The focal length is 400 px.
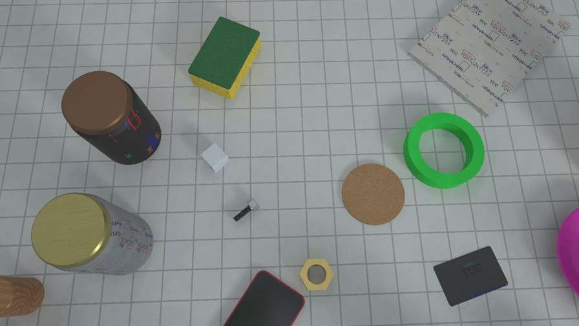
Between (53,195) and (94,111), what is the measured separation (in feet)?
0.576

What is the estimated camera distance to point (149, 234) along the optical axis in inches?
20.56

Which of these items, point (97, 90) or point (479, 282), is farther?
point (479, 282)

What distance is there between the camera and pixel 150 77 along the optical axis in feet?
2.012

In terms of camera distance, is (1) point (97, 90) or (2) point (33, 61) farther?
(2) point (33, 61)

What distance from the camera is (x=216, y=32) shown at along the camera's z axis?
593 mm

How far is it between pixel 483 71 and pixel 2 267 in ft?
2.408

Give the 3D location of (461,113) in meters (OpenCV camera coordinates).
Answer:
(0.259, -0.074, 0.603)

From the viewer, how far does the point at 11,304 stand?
1.499 feet

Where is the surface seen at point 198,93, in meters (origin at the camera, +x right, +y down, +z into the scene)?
(-0.137, -0.105, 0.607)

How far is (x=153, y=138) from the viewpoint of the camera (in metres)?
0.550

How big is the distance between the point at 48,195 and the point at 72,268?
20.3 cm

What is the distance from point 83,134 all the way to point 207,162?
0.154 m

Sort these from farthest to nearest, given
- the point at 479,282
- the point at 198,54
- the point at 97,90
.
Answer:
the point at 198,54
the point at 479,282
the point at 97,90

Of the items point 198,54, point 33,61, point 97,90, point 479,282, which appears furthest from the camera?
point 33,61

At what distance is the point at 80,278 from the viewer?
52.4 centimetres

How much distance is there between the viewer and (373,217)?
0.550 metres

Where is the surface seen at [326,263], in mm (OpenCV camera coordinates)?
(47, 129, 515)

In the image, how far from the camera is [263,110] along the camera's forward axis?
1.967 feet

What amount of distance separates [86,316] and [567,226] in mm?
637

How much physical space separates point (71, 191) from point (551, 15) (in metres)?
0.783

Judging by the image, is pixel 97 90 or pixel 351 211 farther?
pixel 351 211

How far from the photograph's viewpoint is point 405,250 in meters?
0.541
